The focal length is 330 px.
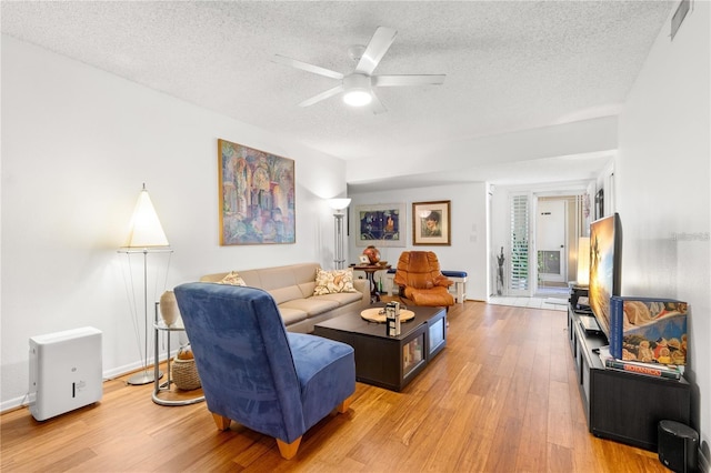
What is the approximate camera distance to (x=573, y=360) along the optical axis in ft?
10.1

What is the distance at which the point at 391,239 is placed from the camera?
270 inches

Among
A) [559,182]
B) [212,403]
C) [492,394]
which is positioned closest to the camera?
[212,403]

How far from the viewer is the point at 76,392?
2.28 metres

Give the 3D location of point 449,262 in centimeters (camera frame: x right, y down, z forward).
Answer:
(176, 49, 625)

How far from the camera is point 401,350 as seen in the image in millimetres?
2529

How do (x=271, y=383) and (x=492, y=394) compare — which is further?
(x=492, y=394)

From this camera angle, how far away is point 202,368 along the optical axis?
196 cm

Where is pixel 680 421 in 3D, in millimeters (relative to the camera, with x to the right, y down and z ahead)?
(1700, 967, 1743)

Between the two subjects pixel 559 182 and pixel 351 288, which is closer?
pixel 351 288

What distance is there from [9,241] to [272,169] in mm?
2620

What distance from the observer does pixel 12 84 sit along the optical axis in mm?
2332

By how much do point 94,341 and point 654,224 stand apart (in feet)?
13.6

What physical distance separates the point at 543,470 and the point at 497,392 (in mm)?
847

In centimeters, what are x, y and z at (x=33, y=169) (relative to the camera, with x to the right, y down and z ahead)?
(-234, -49, 242)

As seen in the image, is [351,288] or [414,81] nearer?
[414,81]

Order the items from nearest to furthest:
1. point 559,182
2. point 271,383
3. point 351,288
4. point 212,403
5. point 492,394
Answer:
1. point 271,383
2. point 212,403
3. point 492,394
4. point 351,288
5. point 559,182

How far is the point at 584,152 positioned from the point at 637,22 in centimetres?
202

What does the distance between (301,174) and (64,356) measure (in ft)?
11.2

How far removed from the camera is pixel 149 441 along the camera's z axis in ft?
6.41

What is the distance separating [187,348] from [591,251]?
3584mm

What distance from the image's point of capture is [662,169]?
228cm

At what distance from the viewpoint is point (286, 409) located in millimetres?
1693
